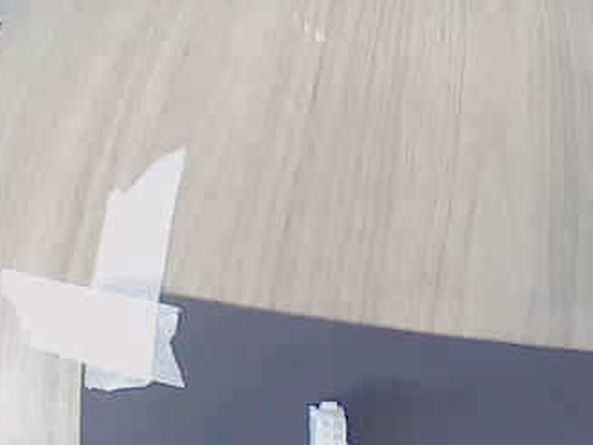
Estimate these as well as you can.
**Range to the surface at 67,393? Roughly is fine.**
174 millimetres

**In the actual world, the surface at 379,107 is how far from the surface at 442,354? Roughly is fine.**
100 millimetres

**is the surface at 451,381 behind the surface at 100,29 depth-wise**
No

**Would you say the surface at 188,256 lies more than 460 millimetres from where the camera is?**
No

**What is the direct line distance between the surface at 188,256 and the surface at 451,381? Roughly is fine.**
108 millimetres

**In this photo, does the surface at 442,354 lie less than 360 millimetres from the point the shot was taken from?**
Yes

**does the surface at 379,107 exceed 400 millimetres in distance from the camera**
No

